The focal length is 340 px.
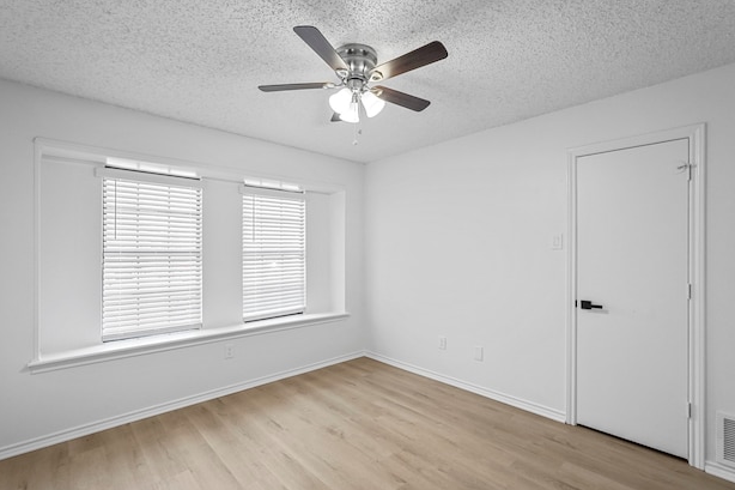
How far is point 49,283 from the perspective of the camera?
2.65m

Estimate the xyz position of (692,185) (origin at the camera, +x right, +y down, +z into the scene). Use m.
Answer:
(2.20, -0.41, 2.35)

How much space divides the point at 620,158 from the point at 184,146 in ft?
12.1

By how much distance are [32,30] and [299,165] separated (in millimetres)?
2412

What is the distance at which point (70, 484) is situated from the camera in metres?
2.03

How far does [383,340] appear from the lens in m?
4.44

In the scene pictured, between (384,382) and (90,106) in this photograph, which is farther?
(384,382)

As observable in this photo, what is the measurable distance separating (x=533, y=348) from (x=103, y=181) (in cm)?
408

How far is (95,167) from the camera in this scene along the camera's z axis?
2870 mm

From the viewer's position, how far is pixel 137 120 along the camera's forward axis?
289 centimetres

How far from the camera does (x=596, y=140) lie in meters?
2.76

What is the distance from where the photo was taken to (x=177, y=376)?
307 centimetres

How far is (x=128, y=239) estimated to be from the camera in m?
3.04

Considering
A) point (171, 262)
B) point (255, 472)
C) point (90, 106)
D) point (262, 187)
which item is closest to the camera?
point (255, 472)

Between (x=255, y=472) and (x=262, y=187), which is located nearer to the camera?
(x=255, y=472)

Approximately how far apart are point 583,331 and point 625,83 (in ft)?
6.21

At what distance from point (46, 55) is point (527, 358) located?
421 centimetres

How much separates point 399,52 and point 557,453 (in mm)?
2899

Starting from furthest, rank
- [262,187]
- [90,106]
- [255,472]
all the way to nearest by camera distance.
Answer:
1. [262,187]
2. [90,106]
3. [255,472]

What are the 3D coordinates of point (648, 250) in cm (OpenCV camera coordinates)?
(205, 4, 252)

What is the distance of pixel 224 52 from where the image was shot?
2051 mm

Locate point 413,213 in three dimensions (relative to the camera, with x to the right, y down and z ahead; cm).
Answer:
(55, -37, 411)
